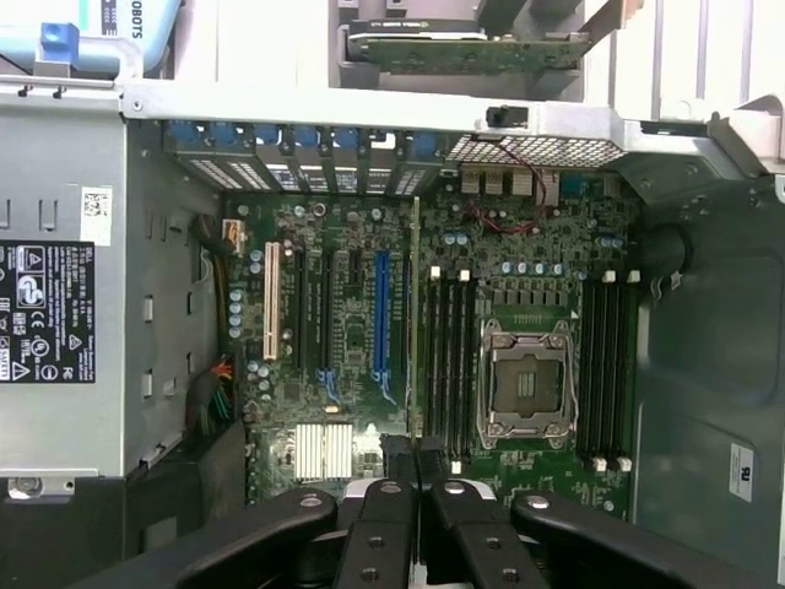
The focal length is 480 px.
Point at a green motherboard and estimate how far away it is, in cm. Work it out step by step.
Position in the image: (429, 313)
Opposite edges: (229, 332), (633, 344)
Span in the image = √((633 - 229)² + (344 - 332)²) = 404 px
True span ≈ 31.5 cm
Distance from the camera = focal length · true span / span in the image = 480 · 31.5 / 404 = 37.4 cm
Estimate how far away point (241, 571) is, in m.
0.08
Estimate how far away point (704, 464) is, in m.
0.31
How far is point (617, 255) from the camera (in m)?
0.38
